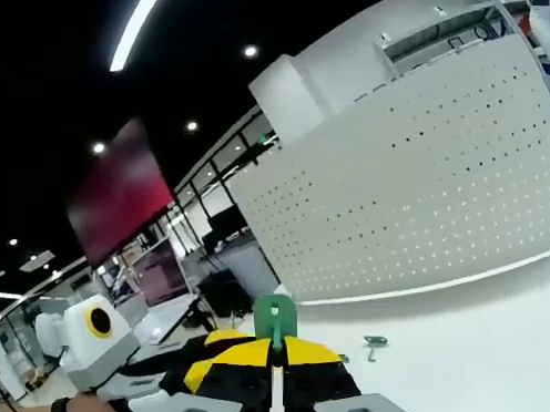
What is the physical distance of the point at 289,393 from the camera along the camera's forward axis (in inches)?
2.26

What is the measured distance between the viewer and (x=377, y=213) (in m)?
0.391

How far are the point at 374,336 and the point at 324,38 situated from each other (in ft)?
10.276

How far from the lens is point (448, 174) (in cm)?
29.3

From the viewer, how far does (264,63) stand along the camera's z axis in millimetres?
2934

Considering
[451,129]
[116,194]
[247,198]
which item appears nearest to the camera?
[451,129]

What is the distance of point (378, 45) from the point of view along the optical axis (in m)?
1.591

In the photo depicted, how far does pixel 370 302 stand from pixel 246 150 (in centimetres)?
398.1

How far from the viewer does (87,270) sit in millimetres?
4377

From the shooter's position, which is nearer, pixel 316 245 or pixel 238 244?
pixel 316 245

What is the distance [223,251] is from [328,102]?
220.5 cm

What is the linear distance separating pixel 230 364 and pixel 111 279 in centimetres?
597.6

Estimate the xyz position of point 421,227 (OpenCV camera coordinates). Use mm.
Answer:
(254, 32, 347)

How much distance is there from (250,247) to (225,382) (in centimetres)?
234.4

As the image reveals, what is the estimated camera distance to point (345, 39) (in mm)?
2209

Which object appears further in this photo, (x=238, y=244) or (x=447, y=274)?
(x=238, y=244)

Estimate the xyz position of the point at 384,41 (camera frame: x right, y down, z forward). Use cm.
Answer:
(95.9, -151.9, 155.6)

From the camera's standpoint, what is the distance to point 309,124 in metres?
2.639

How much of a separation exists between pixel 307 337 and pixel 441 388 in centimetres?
31.6

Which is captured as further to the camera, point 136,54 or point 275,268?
point 136,54

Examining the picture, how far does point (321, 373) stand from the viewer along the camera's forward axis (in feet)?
0.224

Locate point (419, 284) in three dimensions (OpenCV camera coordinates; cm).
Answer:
(28.5, 14.7, 37.8)

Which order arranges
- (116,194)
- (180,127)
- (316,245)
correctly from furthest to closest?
(180,127), (116,194), (316,245)
